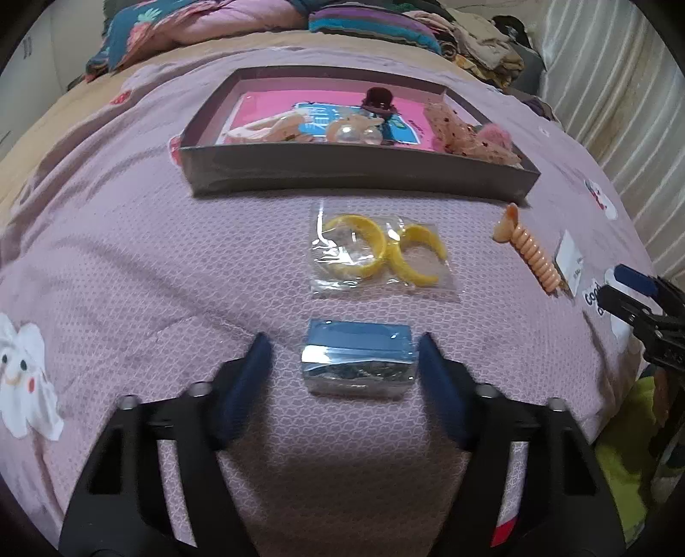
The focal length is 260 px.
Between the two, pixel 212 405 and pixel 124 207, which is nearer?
pixel 212 405

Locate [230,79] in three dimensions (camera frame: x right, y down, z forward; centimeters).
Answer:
(-13.2, -22.9, 22.9)

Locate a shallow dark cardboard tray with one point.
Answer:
[355, 173]

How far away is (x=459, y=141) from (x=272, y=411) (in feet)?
0.740

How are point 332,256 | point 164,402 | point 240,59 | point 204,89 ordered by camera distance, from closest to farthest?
point 164,402, point 332,256, point 204,89, point 240,59

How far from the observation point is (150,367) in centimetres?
9.8

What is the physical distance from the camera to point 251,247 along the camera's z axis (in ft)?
0.466

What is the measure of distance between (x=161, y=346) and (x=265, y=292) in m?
0.062

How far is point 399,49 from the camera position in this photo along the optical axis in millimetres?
690

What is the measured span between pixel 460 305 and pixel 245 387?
0.119 meters

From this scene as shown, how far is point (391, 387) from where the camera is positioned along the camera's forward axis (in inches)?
4.00

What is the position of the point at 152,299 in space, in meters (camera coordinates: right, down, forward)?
(-0.101, 0.014, 0.114)

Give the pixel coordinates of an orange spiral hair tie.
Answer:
[529, 250]

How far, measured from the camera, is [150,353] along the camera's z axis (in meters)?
0.101

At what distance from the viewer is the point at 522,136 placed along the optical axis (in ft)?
1.081

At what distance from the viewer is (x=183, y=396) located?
0.067 metres

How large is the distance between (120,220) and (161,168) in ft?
0.200

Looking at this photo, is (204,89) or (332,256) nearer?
(332,256)

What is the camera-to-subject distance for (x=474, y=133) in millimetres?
182
